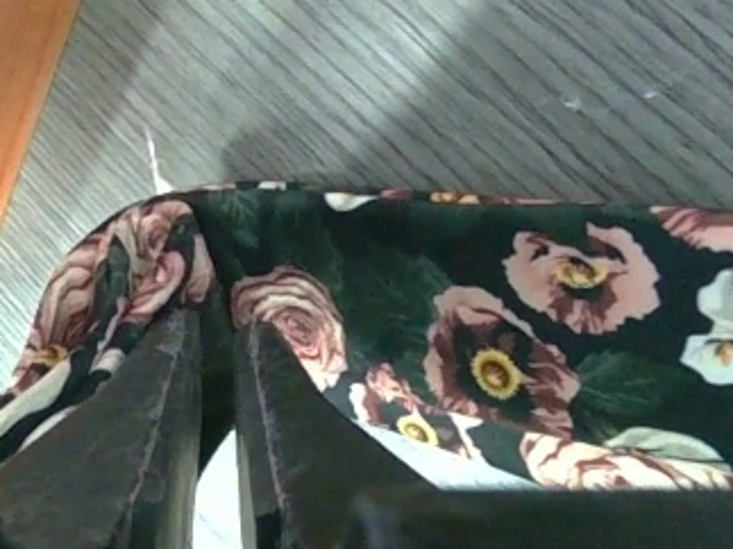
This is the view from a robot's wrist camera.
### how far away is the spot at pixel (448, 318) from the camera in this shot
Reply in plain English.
Roughly 13 cm from the viewpoint.

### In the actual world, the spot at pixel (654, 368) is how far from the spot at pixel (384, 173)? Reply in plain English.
They're about 5 cm apart.

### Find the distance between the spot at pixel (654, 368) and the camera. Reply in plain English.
Around 12 cm.

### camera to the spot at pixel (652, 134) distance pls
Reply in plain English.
It's 12 cm away.

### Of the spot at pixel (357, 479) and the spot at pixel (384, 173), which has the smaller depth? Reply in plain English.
That would be the spot at pixel (357, 479).

